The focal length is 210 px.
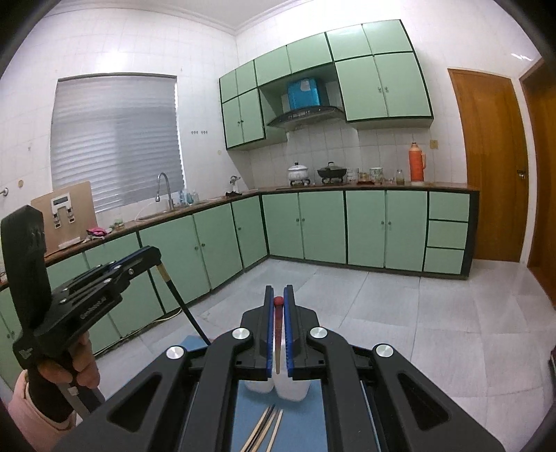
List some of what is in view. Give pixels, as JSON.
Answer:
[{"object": "red chopstick", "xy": [278, 333]}]

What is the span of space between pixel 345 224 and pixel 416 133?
1215mm

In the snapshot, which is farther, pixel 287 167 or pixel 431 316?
pixel 287 167

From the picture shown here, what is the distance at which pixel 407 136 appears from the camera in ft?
5.44

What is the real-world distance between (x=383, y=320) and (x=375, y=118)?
154.7cm

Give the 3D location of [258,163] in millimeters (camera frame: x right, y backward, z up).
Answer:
(-269, -2783, 993)

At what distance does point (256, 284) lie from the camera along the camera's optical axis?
6.210ft

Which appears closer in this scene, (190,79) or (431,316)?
(431,316)

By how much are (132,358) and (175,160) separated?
72.86 inches

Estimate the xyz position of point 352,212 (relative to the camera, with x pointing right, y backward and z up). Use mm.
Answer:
(632, -1750, 209)

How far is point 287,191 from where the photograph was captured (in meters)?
2.05

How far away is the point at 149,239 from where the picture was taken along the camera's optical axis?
1303 millimetres

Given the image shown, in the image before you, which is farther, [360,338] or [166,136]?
[166,136]

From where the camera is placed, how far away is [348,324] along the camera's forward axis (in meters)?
1.21

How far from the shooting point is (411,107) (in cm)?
121.5

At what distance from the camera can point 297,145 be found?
2386 mm

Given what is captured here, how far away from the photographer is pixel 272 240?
236.2 cm

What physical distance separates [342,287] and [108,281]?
5.634ft
